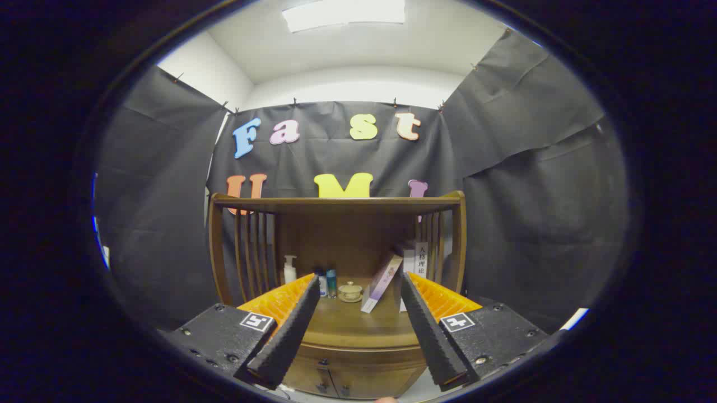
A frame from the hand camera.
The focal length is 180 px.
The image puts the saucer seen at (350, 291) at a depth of 54.2 cm.
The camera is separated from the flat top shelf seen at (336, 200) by 31.2 cm.
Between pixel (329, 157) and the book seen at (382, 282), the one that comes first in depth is the book seen at (382, 282).
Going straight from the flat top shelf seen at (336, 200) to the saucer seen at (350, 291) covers 41.6 cm.
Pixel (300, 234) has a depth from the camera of 64.2 cm.
